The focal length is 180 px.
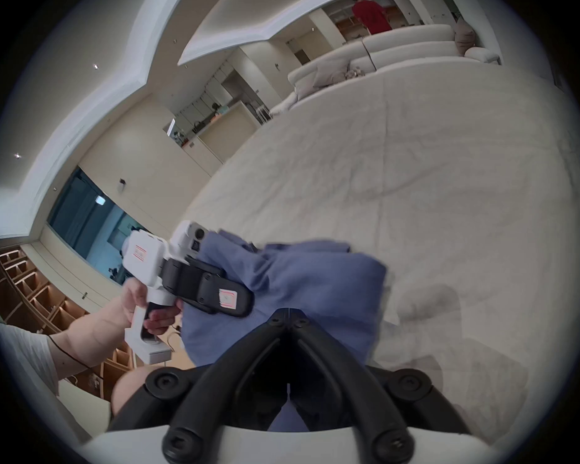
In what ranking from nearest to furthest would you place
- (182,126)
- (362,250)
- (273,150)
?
(362,250) → (273,150) → (182,126)

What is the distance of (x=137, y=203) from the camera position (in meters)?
2.146

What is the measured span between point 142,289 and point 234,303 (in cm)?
16.2

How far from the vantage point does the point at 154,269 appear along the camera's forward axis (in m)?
0.173

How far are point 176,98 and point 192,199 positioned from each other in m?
3.166

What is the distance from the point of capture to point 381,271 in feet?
0.403

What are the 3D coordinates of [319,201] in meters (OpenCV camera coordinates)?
(0.039, -0.040, 0.226)

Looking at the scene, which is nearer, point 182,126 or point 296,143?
point 296,143

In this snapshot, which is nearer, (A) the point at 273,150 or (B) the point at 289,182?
(B) the point at 289,182

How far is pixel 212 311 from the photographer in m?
0.173

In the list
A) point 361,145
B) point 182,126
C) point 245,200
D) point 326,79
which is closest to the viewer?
point 361,145

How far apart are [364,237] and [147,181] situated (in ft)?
10.906

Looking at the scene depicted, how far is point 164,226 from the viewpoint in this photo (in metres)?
2.529

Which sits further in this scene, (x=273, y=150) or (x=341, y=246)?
(x=273, y=150)

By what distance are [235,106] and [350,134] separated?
435.9 centimetres

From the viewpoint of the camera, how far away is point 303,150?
35.4 centimetres

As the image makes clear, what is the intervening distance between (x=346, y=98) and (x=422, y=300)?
60.8 centimetres

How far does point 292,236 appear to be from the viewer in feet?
0.717

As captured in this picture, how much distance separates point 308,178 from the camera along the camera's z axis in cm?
27.2

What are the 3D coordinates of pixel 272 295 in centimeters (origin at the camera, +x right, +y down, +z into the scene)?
(-1.6, 5.8, 15.3)

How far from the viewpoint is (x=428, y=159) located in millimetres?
151

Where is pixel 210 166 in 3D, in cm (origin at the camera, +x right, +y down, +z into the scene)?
(-156.3, -129.0, 307.8)
